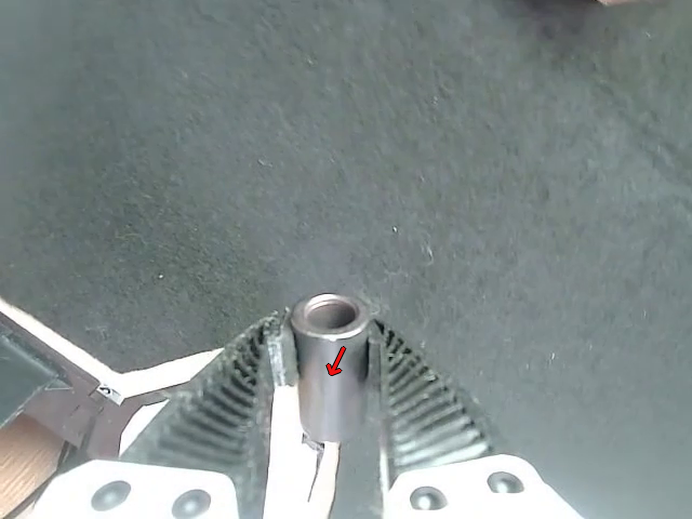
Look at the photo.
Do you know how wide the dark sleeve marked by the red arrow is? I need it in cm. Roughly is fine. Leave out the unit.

2

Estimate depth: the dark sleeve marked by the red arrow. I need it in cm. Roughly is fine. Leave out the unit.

12

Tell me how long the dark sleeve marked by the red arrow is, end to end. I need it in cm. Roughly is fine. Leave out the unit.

4

